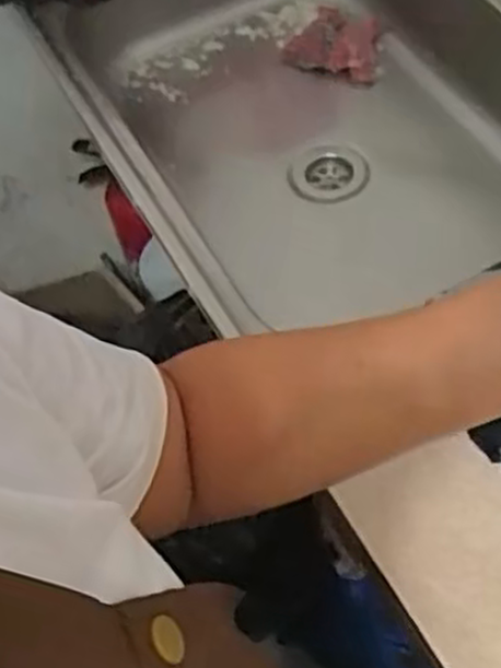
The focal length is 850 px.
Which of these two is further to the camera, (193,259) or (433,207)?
(433,207)

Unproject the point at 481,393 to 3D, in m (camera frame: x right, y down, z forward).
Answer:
(0.096, 0.025, 0.351)

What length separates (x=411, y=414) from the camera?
0.366 m

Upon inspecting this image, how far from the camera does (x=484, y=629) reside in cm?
47.4

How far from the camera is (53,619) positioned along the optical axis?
0.773 feet

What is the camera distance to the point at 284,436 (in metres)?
0.389

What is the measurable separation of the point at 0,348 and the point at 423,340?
0.596 feet

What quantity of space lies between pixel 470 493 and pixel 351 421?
0.179m

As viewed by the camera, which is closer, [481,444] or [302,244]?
[481,444]

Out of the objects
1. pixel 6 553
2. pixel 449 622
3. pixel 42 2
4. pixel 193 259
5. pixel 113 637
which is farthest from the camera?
pixel 42 2

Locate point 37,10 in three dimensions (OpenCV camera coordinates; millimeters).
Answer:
(-198, -301, 806)

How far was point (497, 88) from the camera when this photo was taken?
0.864 m

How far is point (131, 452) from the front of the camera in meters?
0.331

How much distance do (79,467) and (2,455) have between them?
4.2 cm

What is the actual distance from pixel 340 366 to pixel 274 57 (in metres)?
0.633

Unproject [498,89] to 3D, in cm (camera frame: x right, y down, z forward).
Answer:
(25.4, -25.0, 86.5)

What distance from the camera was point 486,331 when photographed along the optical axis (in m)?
0.349

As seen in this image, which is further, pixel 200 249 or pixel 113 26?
pixel 113 26

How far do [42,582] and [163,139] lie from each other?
722 mm

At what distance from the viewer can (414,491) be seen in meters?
0.524

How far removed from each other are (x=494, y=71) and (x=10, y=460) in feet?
2.437

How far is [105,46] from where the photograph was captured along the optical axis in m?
0.885

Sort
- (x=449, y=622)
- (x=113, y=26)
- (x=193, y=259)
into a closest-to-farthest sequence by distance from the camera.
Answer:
(x=449, y=622)
(x=193, y=259)
(x=113, y=26)
